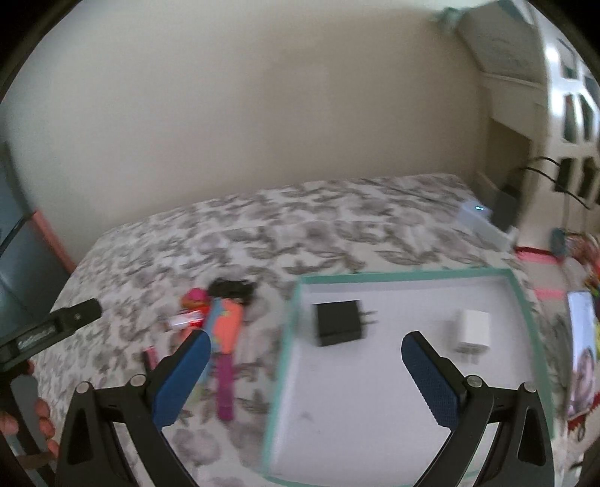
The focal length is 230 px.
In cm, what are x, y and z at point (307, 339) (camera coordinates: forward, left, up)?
(25.4, -0.4, -8.6)

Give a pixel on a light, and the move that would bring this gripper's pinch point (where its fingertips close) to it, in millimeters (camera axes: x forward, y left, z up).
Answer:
[476,214], offset (174, -290, 121)

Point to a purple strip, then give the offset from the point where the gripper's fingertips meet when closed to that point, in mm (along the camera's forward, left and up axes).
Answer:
(225, 386), offset (94, 89, -101)

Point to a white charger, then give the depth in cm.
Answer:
[473,330], 18.4 cm

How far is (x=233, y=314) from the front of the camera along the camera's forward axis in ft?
0.917

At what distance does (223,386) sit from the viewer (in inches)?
8.77

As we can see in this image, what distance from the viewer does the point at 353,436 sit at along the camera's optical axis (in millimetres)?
169

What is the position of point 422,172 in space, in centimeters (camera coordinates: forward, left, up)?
(50.0, -30.3, 23.4)

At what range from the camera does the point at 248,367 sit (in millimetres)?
245

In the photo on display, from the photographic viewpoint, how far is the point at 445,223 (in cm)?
34.2

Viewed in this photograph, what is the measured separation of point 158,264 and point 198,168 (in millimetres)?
306

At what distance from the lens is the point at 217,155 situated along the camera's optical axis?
0.532m

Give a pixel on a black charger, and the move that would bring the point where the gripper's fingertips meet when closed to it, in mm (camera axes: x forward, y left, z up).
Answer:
(339, 323), offset (101, -36, -24)

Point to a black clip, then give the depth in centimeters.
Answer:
(233,289), 30.2 centimeters

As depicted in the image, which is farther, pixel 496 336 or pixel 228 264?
pixel 228 264

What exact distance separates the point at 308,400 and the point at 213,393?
11.4 cm

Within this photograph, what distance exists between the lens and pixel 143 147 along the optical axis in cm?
51.1

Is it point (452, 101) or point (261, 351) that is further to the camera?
point (452, 101)

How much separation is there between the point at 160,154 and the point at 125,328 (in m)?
0.499

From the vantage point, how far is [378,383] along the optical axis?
0.661 ft

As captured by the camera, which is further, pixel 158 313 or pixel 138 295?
pixel 138 295

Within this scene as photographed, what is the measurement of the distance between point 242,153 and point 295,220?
26.5 cm
